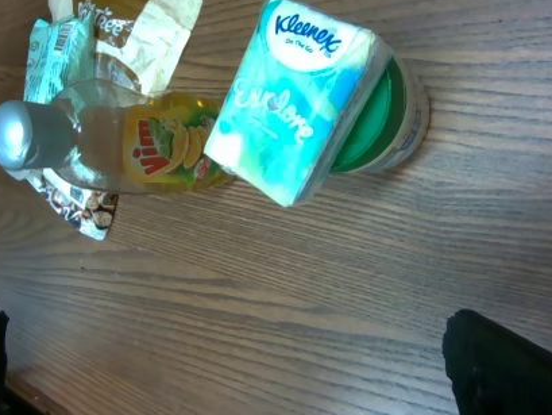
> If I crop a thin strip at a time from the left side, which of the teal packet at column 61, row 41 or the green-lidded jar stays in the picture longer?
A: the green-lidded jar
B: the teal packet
A
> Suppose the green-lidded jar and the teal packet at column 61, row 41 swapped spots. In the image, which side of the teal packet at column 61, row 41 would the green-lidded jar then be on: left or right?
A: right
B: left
B
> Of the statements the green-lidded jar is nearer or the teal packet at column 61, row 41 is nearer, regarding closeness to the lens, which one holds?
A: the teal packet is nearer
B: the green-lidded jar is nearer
B
